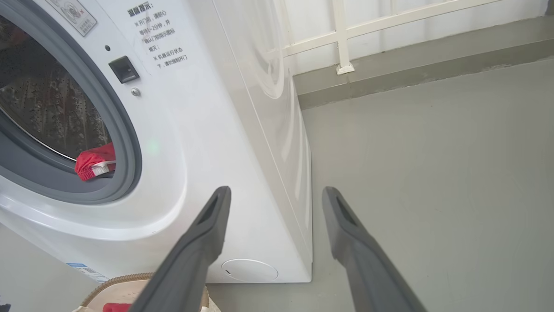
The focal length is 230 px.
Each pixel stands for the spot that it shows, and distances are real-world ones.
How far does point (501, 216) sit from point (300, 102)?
0.72m

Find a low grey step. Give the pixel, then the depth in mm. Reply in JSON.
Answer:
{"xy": [414, 76], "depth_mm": 869}

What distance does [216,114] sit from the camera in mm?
213

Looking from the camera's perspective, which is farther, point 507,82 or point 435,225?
point 507,82

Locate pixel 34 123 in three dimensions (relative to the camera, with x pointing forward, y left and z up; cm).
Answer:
(41.3, 47.7, 6.4)

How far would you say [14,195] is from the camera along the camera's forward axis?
1.242 feet

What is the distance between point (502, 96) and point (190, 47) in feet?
3.03

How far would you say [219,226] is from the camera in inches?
3.26

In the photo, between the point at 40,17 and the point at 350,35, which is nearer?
the point at 40,17

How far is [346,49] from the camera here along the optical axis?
917mm

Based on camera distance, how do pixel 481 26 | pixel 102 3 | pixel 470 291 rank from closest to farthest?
pixel 102 3 → pixel 470 291 → pixel 481 26

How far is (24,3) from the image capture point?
0.18m

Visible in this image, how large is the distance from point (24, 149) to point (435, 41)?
52.55 inches

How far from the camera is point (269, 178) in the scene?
10.88 inches

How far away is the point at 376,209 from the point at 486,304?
0.793ft

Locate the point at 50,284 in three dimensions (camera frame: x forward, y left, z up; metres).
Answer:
(0.626, 0.676, -0.384)

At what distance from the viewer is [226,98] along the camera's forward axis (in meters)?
0.20

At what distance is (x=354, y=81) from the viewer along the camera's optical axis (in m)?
0.91
